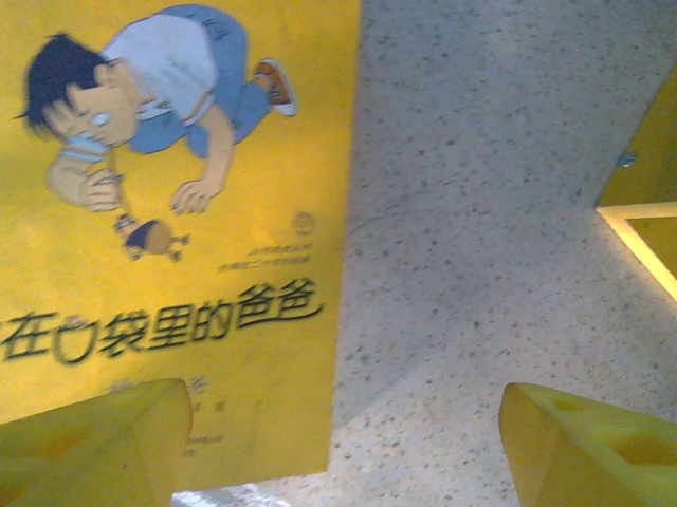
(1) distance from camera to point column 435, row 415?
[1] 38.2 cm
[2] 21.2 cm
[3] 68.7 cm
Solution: 2
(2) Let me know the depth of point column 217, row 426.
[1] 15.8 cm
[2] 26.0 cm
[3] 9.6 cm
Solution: 1
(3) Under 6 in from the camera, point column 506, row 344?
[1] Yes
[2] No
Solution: 2
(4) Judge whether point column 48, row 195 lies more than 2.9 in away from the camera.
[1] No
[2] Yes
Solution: 2
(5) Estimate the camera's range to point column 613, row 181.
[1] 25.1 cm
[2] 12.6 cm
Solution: 1
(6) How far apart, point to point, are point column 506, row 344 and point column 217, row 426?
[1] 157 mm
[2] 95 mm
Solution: 1
